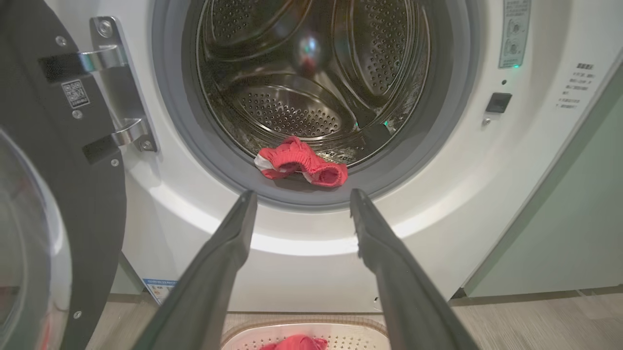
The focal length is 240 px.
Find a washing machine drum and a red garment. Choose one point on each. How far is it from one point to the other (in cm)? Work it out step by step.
Washing machine drum: pixel (338, 73), depth ~ 60.4 cm
Red garment: pixel (288, 158), depth ~ 32.4 cm
Offset in the image plane ~ 24.7 cm
Depth offset = 60.4 - 32.4 = 28.0 cm
Straight-line distance = sqrt(offset in the image plane**2 + depth offset**2) = sqrt(24.7**2 + 28.0**2) = 37.3 cm
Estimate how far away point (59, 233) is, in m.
0.19
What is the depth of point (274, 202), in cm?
34.7
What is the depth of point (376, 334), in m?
0.38
